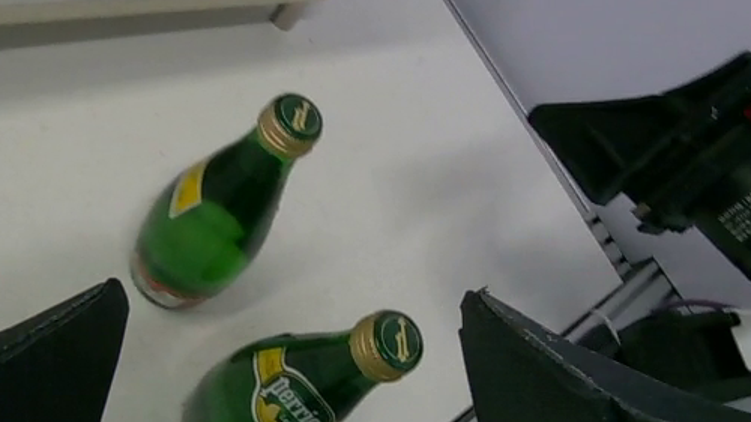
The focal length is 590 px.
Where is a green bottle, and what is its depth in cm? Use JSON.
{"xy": [208, 223], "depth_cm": 30.6}
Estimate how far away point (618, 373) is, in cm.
9.2
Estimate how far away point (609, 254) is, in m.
0.712
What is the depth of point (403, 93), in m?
0.628
